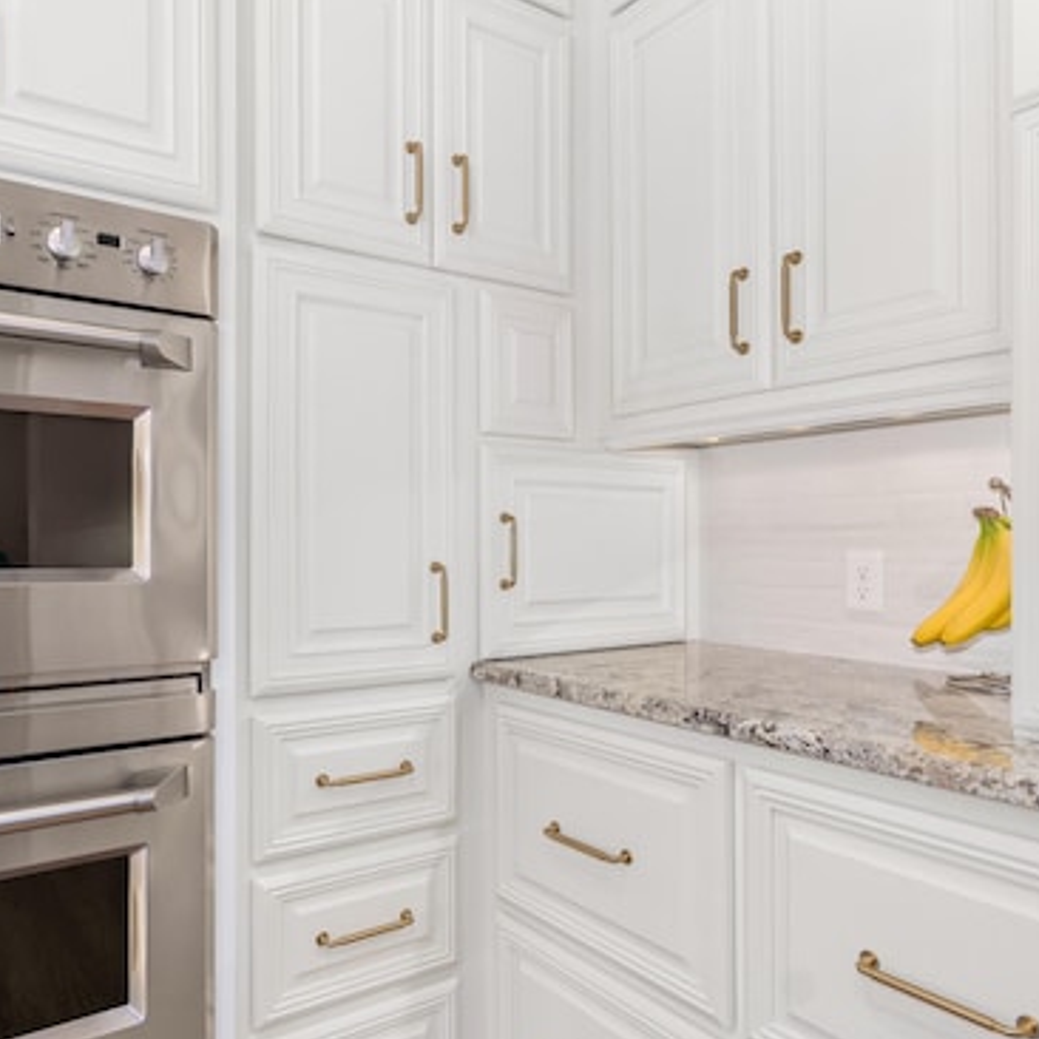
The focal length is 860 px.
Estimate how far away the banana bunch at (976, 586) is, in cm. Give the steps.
Endpoints: (997, 509), (924, 649)
Real size ≈ 25.3 cm
Size in the image = sqrt((997 - 924)^2 + (649 - 509)^2) = 158 px
Distance = focal length * real size / size in the image = 860 * 25.3 / 158 = 137.7 cm
